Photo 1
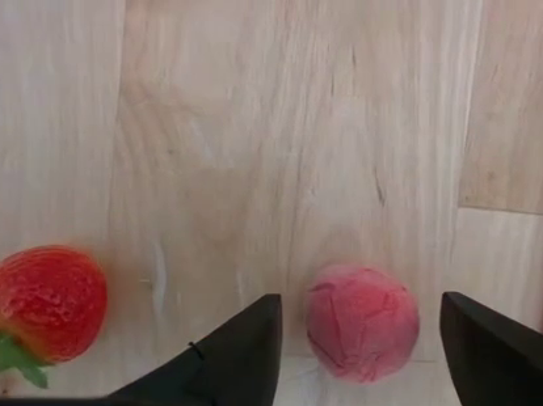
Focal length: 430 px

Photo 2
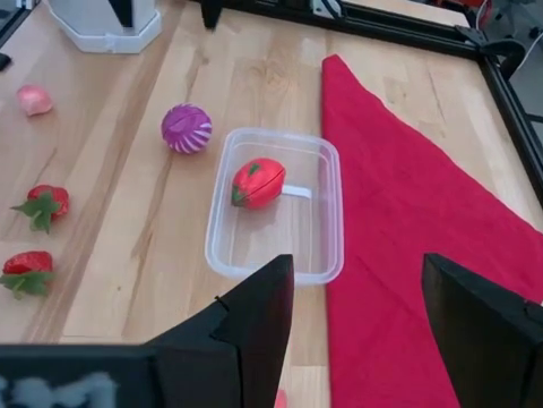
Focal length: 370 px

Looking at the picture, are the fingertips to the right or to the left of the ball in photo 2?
right
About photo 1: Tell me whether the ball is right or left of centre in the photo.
right
